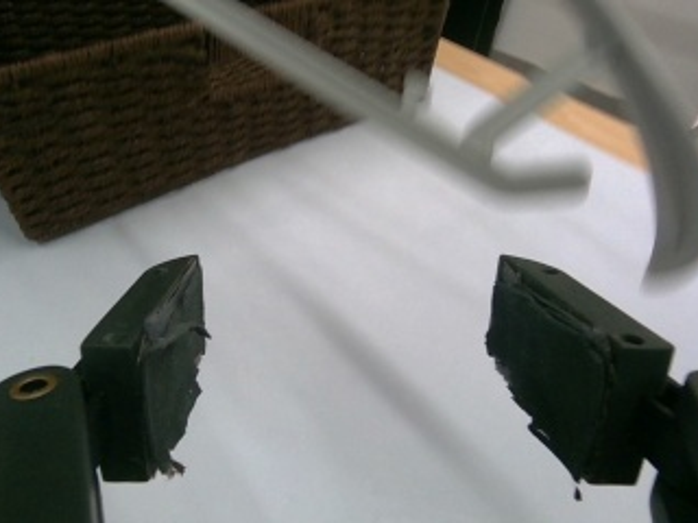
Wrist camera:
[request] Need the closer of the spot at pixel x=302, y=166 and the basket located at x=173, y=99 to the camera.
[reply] the basket located at x=173, y=99
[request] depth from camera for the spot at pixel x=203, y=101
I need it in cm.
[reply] about 32.4 centimetres
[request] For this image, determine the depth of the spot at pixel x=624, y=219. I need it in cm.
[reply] about 37.6 centimetres
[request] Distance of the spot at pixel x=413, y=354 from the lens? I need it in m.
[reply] about 0.281 metres
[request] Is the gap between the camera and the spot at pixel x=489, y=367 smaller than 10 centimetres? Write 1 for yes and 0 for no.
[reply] 0
